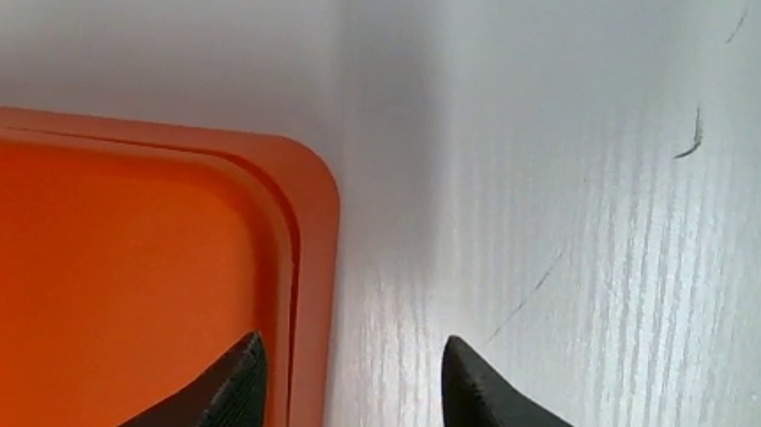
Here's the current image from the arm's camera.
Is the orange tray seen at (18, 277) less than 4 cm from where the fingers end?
No.
